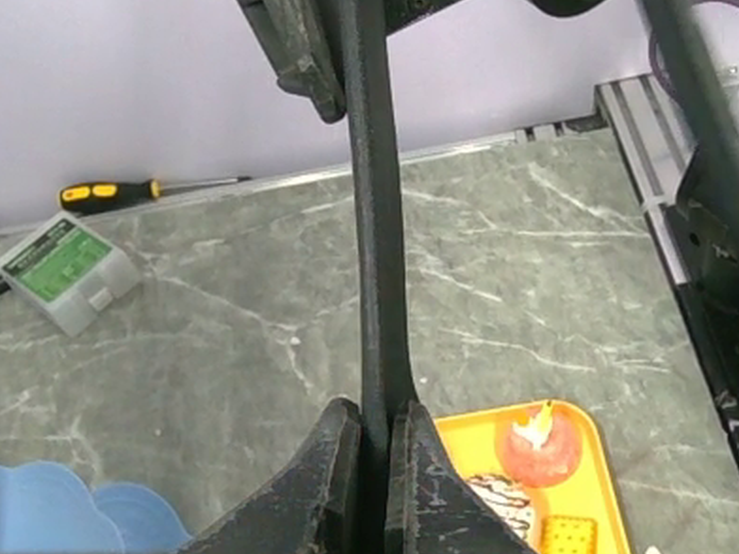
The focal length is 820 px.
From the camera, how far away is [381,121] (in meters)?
0.138

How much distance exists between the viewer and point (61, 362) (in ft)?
2.437

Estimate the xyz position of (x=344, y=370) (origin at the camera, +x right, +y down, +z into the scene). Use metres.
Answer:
(-0.020, 0.078, 0.673)

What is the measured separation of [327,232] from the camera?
783 millimetres

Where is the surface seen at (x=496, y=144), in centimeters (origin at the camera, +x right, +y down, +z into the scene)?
(13.2, -13.6, 83.9)

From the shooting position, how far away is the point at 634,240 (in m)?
0.700

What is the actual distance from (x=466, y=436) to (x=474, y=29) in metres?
0.399

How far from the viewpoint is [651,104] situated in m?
0.802

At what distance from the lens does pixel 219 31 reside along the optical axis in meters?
0.769

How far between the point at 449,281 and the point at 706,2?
371 millimetres

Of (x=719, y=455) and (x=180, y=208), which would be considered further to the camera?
(x=180, y=208)

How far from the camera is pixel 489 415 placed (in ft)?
1.983

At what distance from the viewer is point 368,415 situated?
0.425 feet

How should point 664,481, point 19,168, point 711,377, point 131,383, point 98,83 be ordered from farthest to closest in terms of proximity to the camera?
point 19,168 > point 98,83 > point 131,383 > point 711,377 > point 664,481

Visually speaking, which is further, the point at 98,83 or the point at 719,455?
the point at 98,83

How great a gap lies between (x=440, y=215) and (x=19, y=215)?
476mm

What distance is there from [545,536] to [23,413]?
456 mm

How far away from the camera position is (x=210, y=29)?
76.9 cm

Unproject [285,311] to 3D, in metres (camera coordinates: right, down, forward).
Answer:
(-0.073, 0.032, 0.727)

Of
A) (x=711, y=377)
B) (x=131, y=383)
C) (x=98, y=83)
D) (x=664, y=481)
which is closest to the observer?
(x=664, y=481)

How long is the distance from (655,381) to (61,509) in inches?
16.78

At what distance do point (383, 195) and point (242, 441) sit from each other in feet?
1.777

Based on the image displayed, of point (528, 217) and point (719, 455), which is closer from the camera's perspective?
point (719, 455)
